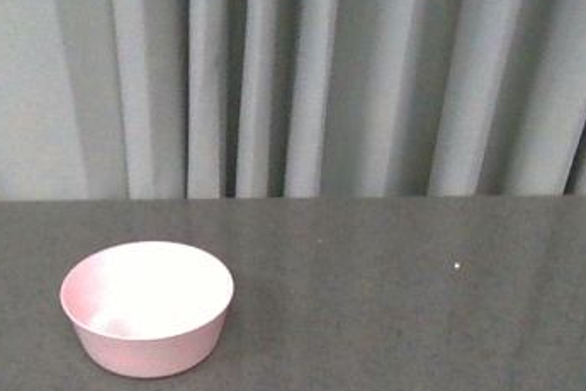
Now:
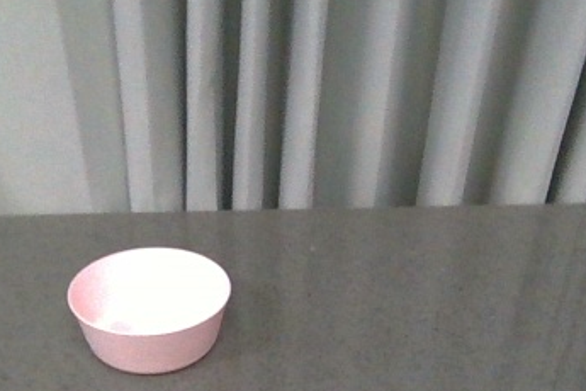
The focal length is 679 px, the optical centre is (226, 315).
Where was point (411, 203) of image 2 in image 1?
[423, 192]
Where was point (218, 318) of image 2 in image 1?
[219, 320]
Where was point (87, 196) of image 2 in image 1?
[84, 181]
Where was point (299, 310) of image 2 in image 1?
[305, 309]
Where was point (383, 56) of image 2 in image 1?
[397, 39]
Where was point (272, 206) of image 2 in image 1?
[277, 194]
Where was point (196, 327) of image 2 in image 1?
[196, 330]
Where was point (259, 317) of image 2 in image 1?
[262, 316]
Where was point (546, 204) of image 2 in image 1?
[564, 196]
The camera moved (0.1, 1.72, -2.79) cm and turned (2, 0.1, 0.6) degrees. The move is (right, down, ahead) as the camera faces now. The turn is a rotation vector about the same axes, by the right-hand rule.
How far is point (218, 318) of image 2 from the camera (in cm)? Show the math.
Match in image 1: (219, 320)
Lens distortion: small
With the camera's turn undone = (219, 320) rotated by (-2, -0.1, -0.6) degrees = (218, 344)
Shift in y = 344 - 318 = 26 px
Pixels from centre = 344 - 315 = 29 px
Depth = (focal length * move down - pixels from centre * move ahead) / shift = (679 * 1.72 - 29 * (-2.79)) / 26 = (1167.88 - (-80.91)) / 26 = 1248.79 / 26 = 48.0 cm
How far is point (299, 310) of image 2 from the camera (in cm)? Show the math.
Match in image 1: (305, 309)
Lens distortion: small
With the camera's turn undone = (305, 309) rotated by (-2, -0.1, -0.6) degrees = (304, 332)
Shift in y = 332 - 310 = 22 px
Pixels from centre = 332 - 315 = 17 px
Depth = (focal length * move down - pixels from centre * move ahead) / shift = (679 * 1.72 - 17 * (-2.79)) / 22 = (1167.88 - (-47.43)) / 22 = 1215.31 / 22 = 55.2 cm
